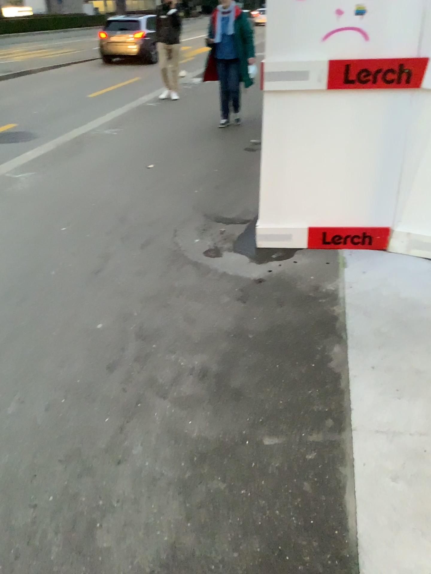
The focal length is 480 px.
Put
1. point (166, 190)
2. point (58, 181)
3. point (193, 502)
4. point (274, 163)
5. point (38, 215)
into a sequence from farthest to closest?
point (58, 181) > point (166, 190) > point (38, 215) > point (274, 163) > point (193, 502)

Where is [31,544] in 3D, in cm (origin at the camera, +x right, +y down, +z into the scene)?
(-54, 79, 141)

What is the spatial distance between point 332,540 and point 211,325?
3.94 feet

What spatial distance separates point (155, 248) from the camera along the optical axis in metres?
3.21

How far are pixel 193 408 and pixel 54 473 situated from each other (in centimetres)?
55

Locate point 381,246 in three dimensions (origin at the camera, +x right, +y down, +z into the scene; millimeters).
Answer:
(1055, -216, 3004)

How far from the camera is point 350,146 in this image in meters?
2.76

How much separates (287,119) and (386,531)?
2143mm

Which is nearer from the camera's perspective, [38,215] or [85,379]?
[85,379]

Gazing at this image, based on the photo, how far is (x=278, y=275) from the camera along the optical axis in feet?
9.20

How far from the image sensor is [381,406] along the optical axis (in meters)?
1.86

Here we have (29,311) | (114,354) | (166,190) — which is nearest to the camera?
(114,354)

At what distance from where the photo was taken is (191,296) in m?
2.66

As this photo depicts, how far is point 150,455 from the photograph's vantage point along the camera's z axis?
170cm

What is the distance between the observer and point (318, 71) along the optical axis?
258 centimetres

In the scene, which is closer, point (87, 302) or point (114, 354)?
point (114, 354)

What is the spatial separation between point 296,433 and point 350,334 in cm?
69

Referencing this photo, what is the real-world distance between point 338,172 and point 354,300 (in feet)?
2.69

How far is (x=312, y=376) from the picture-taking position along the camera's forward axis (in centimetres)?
202

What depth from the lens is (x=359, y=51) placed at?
250 centimetres

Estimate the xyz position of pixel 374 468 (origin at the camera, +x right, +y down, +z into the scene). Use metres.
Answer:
(0.54, 0.63, 1.60)

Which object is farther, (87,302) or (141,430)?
(87,302)

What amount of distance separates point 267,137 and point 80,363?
5.45 feet
